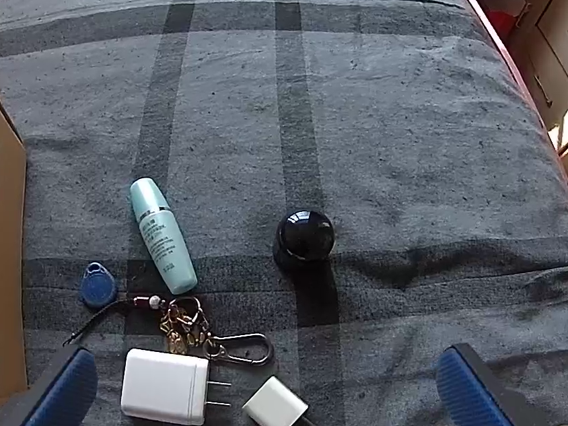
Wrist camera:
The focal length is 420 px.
Q: pos of the black round knob relative to cam, x right, y down, z forward, in inches
A: (0.9, 0.1, 10.1)
Q: Find the small white cube adapter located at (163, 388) in the camera frame (x right, y down, z forward) and report its coordinates in inches.
A: (-2.4, 3.7, 8.8)
